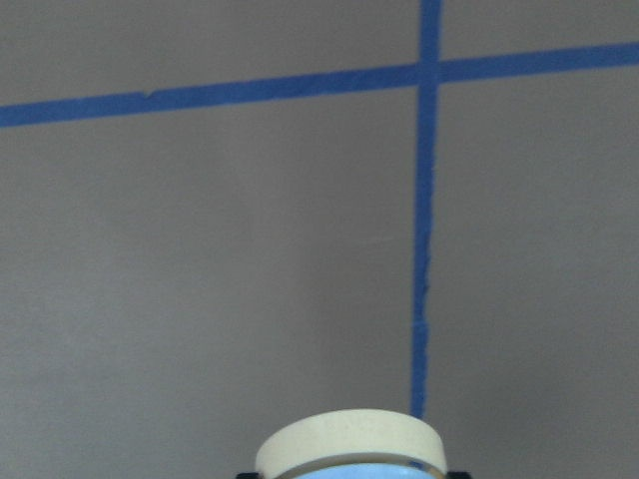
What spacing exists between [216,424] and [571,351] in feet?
0.776

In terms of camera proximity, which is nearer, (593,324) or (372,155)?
(372,155)

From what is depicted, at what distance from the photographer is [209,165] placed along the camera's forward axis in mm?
241

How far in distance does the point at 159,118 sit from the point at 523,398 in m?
0.281

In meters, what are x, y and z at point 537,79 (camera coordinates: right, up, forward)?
(0.105, 0.078, 0.223)

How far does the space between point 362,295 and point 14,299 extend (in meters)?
0.208

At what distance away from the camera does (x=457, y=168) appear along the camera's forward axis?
9.51 inches

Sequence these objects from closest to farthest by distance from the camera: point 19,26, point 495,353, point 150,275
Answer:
point 19,26, point 150,275, point 495,353

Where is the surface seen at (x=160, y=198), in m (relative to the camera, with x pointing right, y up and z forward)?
(-0.085, 0.023, 0.249)

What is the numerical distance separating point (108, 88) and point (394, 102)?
14.0 cm

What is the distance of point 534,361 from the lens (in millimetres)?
293

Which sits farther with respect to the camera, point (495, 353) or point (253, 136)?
point (495, 353)

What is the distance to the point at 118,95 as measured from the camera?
22.6 cm

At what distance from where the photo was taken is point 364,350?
0.951 feet

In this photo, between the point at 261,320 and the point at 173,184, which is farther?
the point at 261,320

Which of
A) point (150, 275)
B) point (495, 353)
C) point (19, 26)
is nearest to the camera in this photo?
point (19, 26)

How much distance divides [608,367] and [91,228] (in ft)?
1.067

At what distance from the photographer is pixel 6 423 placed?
0.317 m

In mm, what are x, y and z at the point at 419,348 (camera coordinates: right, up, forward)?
(63, -67, 289)

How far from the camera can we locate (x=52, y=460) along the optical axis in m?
0.332

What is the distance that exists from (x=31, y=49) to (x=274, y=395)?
23.7 cm

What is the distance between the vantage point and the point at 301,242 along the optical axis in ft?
0.852

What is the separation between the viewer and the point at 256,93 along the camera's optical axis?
0.743 feet
